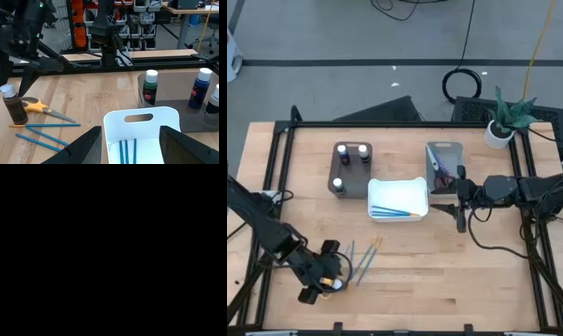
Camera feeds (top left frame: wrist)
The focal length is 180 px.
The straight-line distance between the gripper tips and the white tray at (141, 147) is 0.274 m.
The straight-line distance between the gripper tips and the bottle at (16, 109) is 0.375 m.
